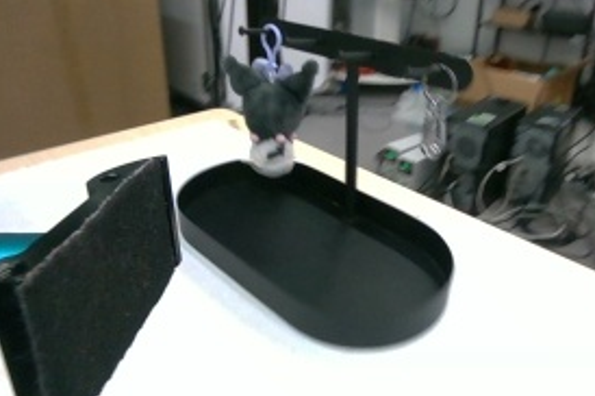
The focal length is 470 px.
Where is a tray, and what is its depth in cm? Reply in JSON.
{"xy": [348, 273], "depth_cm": 42.5}
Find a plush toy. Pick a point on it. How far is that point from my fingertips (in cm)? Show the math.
Where the fingertips would meet: at (386, 190), depth ≈ 11.2 cm
Plush toy: at (274, 94), depth ≈ 47.6 cm
Forward = object depth − fingertip depth = 47.6 − 11.2 = 36.4 cm
Right of the fingertips ≈ -8.3 cm
Down from the fingertips ≈ -6.9 cm
Straight-line distance = √(forward² + right² + down²) = √(36.4² + (-8.3)² + (-6.9)²) = 38.0 cm
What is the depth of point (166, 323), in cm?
35.8
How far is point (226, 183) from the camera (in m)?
0.544
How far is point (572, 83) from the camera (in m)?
2.662
